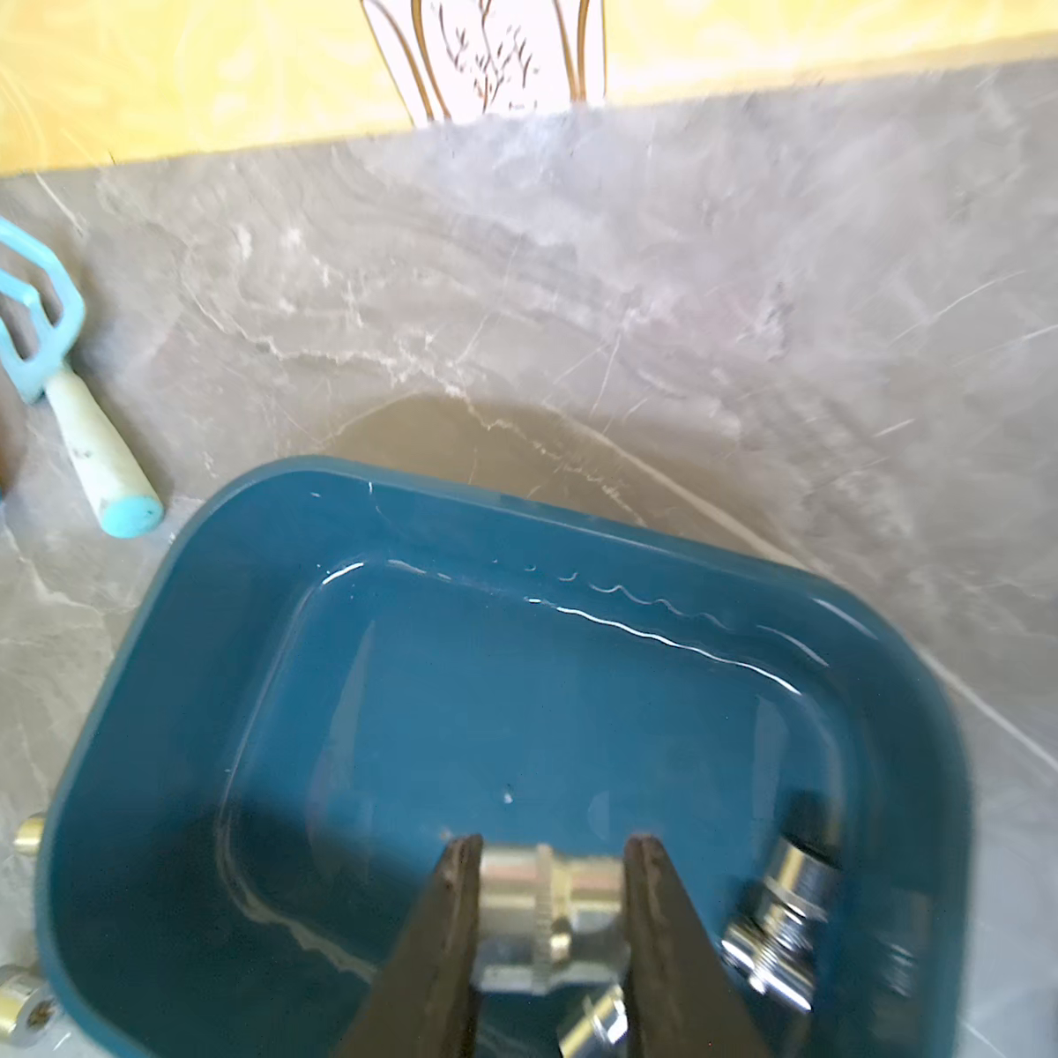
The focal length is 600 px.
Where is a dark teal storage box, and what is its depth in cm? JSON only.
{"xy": [119, 731], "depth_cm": 19.3}
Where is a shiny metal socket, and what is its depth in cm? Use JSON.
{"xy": [546, 895], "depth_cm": 8.3}
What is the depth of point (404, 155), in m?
0.341
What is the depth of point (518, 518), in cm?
18.8
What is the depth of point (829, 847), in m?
0.193
